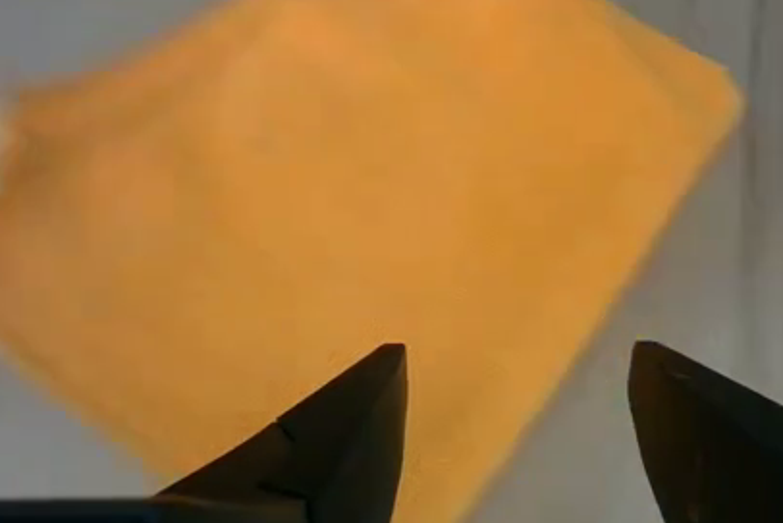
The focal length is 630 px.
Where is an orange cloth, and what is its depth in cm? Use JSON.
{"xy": [388, 161], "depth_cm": 19.6}
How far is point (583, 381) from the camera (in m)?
0.180
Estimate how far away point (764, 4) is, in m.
0.259
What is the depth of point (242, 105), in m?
0.196
